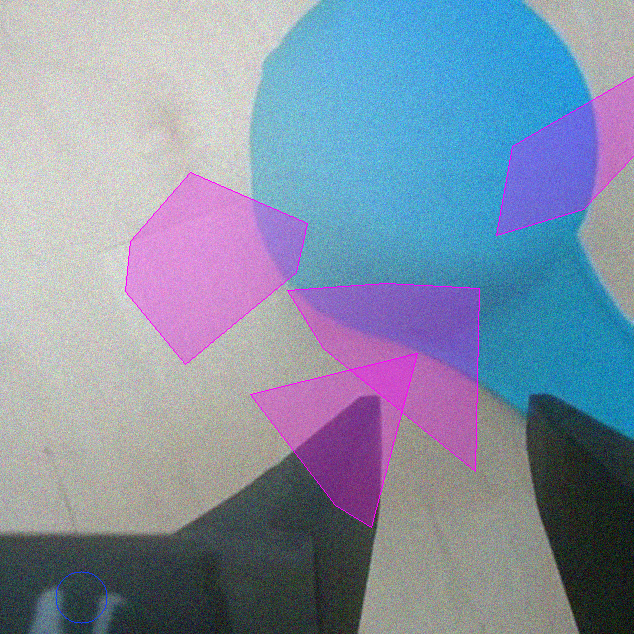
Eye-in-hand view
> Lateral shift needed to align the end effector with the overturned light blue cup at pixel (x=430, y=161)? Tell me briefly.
Probably 0.5 cm left.
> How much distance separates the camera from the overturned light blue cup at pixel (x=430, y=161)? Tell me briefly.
It's about 9.0 cm away.
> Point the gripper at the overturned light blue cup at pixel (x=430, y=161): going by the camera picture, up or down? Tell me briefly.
Shift up.
